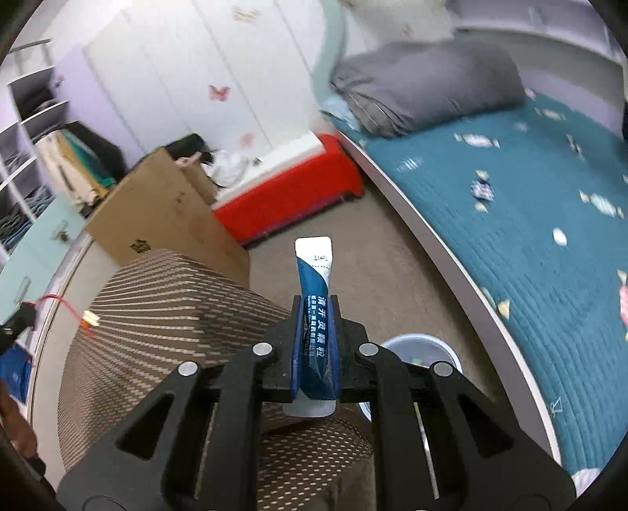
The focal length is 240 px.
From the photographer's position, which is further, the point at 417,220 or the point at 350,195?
the point at 350,195

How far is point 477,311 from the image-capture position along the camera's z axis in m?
0.405

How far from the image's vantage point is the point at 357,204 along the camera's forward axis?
134.9cm

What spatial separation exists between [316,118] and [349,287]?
1.014 m

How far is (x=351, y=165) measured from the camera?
1.210 meters

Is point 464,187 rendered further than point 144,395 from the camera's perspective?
Yes

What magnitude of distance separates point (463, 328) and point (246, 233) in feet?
3.839

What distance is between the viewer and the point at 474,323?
44.0cm

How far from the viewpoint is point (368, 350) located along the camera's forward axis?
7.1 centimetres

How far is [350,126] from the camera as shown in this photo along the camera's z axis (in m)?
1.066

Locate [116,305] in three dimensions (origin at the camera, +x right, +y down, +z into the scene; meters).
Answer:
(-0.348, 0.110, 0.306)

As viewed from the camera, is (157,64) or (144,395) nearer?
(144,395)

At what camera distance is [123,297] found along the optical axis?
31.2cm

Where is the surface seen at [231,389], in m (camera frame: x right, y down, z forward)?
(-0.022, 0.039, 0.053)

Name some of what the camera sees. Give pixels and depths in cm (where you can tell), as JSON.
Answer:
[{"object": "pale bin", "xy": [420, 349], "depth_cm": 54.5}, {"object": "red string", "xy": [68, 306]}]

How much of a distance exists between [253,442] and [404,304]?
0.906m

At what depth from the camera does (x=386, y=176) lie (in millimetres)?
754

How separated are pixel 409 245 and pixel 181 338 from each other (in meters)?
0.994
